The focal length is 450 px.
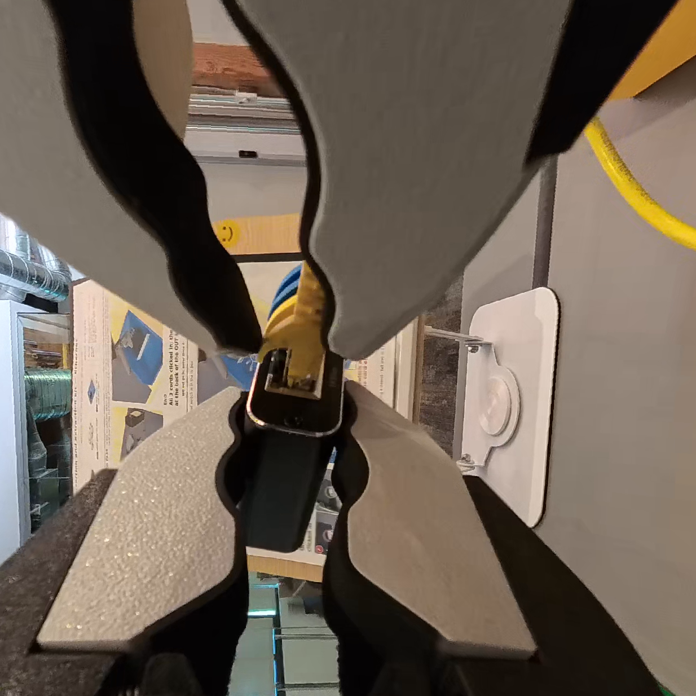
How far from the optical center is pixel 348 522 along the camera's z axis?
0.255 ft

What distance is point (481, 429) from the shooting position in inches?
20.92

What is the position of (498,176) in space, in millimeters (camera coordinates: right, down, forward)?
(15, -17, 54)

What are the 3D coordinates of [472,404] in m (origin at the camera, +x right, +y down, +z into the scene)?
(0.144, 0.075, 0.562)

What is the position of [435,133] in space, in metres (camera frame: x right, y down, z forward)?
(0.008, -0.020, 0.050)

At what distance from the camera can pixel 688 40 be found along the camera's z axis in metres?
0.317

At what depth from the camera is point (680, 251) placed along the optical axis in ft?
1.066

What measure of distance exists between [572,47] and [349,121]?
0.019 meters

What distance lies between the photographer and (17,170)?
0.181 feet

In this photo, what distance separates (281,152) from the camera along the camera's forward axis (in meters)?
4.134

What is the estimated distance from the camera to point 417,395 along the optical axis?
0.394 m

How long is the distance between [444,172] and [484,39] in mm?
12

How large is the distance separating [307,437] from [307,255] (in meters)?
0.048

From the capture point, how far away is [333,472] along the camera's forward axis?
0.342ft

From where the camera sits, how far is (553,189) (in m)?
0.465

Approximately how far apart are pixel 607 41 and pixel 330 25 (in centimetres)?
2.2
